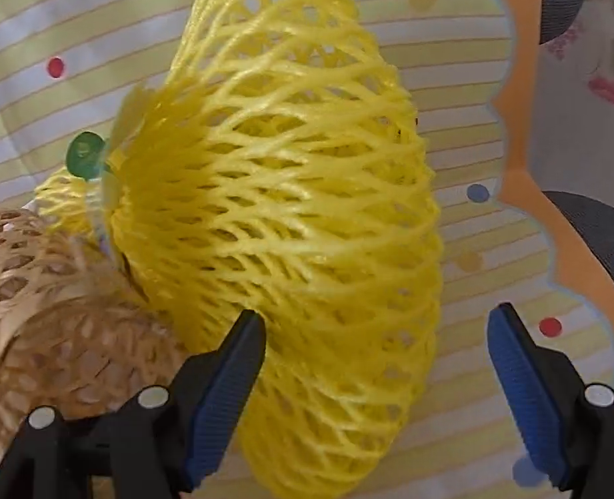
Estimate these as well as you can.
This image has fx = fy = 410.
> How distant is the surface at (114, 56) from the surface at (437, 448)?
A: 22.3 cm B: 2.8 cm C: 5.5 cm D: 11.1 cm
A
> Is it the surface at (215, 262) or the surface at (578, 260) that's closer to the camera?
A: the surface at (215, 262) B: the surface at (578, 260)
A
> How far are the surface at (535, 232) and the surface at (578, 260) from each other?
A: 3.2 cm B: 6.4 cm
A
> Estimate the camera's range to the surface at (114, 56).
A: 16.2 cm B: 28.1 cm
A
